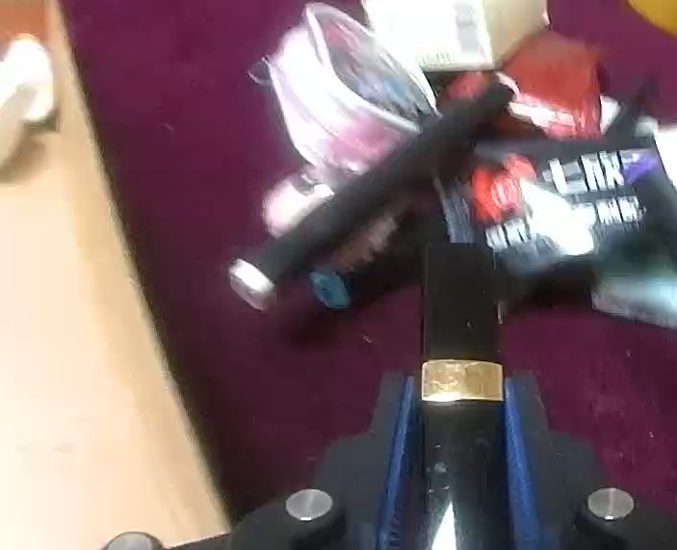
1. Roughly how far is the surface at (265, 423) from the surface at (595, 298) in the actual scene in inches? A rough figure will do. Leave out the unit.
6
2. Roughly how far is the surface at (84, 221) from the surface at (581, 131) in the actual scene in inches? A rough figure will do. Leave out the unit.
8
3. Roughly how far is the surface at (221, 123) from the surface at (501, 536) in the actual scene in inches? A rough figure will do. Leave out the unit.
9
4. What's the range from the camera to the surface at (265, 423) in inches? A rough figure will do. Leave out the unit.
7
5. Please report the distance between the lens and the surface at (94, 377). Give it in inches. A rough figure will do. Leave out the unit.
7
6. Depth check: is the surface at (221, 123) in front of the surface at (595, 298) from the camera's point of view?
no
